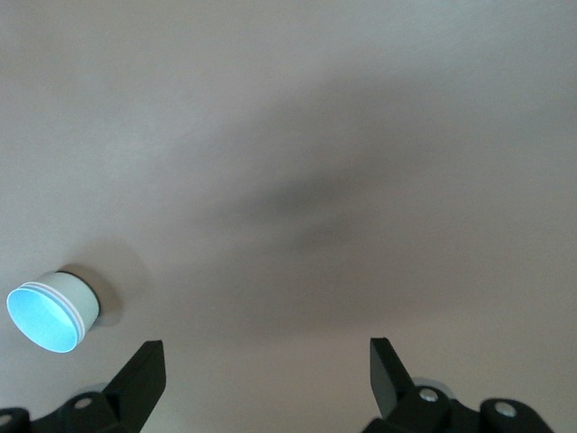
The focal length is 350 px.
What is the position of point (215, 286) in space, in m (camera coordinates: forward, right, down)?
(0.469, -0.101, 0.092)

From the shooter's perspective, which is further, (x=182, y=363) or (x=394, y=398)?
(x=182, y=363)

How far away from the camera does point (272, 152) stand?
0.363m

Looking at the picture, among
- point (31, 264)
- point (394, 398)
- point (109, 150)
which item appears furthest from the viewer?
point (31, 264)

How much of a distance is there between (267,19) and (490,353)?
425mm

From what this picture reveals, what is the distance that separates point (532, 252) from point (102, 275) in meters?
0.552

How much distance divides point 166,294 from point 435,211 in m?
0.378

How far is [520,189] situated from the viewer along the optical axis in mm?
314

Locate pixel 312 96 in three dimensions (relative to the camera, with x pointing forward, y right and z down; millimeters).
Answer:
(328, 20, -114)

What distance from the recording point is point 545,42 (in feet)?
0.864

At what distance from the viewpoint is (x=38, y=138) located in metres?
0.440

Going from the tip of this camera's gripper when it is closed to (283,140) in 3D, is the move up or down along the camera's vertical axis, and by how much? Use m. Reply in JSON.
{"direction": "up", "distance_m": 0.138}

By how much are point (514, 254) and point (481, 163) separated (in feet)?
0.335

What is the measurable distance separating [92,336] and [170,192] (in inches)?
13.68

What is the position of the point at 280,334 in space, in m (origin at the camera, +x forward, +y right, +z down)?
(0.475, -0.014, 0.158)

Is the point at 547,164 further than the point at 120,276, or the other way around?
the point at 120,276

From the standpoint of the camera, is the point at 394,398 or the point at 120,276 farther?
the point at 120,276

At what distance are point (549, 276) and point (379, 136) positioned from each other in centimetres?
21.9

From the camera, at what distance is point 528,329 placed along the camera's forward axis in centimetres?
37.1

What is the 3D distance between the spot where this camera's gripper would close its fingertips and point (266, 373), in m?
0.394

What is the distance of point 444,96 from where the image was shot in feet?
0.975

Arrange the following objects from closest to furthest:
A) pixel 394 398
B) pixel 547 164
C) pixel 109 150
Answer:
pixel 394 398
pixel 547 164
pixel 109 150

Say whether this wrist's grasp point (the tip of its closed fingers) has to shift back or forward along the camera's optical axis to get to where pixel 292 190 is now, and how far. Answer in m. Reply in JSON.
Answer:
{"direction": "forward", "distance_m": 0.213}

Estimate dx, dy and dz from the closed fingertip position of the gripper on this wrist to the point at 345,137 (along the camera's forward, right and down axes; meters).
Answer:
(0.172, 0.064, -0.137)

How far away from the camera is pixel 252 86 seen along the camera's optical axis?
33.8 centimetres

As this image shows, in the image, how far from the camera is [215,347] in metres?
0.524

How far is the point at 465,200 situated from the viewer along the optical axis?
0.331 m
